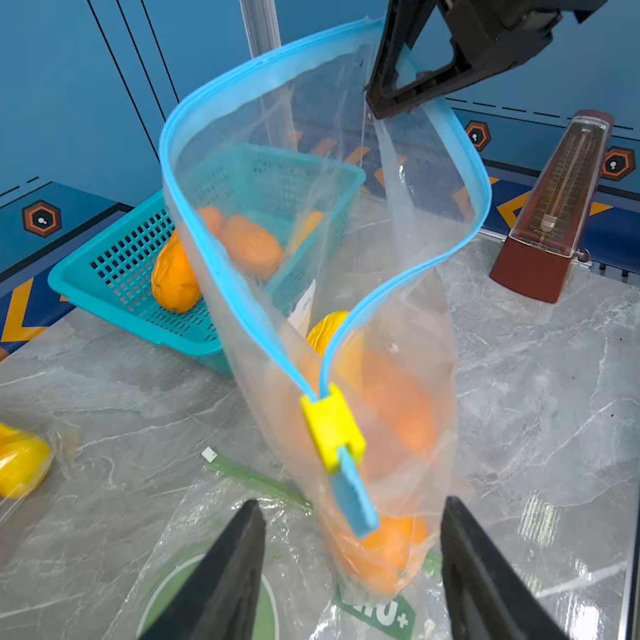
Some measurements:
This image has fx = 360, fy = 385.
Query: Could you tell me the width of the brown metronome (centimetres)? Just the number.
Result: 6.8
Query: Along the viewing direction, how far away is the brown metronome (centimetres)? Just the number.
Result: 45.3
